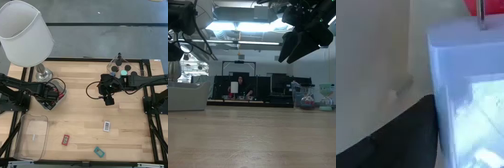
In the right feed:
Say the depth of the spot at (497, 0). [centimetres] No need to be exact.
11cm

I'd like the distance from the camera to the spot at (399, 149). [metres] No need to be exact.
0.07m

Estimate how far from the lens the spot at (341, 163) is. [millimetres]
68mm

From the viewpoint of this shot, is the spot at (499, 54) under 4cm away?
no

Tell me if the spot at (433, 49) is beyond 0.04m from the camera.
yes

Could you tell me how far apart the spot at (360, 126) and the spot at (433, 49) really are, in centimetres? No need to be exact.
6cm

